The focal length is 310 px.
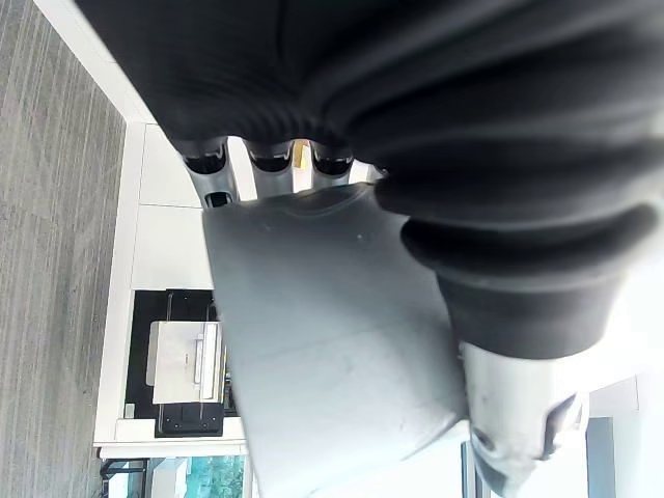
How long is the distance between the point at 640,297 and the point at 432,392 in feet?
0.25

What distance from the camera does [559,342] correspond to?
0.06 metres

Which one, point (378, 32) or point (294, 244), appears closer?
point (378, 32)

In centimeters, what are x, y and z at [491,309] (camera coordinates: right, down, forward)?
(2.9, 1.0, 6.1)

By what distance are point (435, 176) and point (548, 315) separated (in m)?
0.03

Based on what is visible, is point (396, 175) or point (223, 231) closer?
point (396, 175)

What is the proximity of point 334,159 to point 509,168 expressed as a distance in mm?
99

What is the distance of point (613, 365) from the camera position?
10.1 centimetres

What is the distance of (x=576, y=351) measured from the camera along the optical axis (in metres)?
0.06

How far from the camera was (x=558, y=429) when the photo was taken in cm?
7.4

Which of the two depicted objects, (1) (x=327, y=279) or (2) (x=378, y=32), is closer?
(2) (x=378, y=32)

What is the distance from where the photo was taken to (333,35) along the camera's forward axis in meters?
0.05

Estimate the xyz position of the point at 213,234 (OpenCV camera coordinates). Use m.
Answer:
(-0.038, -0.007, 0.094)

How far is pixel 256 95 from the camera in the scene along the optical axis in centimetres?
7.3

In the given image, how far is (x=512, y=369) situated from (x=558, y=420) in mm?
21

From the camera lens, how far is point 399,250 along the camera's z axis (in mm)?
91

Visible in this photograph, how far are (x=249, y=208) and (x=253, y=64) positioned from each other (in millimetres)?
45

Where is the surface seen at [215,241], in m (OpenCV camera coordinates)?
(-0.037, -0.005, 0.093)

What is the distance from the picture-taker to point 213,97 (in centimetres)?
7.4

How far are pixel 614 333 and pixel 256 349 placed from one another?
0.11 m

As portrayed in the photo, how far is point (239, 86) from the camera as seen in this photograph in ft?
0.23
